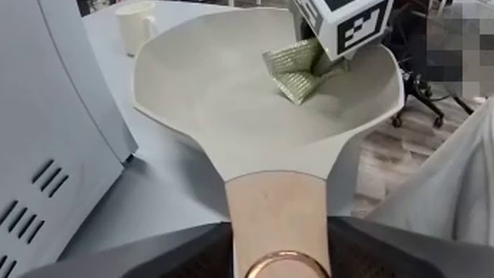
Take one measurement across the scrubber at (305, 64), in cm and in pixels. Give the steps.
Physical span ≈ 7.2 cm
Opposite edges: (291, 45), (320, 85)
Apparent span = √((320 − 291)² + (85 − 45)²) = 49 px
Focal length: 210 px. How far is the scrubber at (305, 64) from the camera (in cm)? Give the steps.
Distance from the camera = focal length × physical span / apparent span = 210 × 7.2 / 49 = 30.9 cm
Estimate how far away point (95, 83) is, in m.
0.146
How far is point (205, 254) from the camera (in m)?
0.064
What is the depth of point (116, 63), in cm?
37.7
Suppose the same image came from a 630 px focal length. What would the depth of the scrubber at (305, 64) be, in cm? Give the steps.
Distance from the camera = focal length × physical span / apparent span = 630 × 7.2 / 49 = 92.6 cm
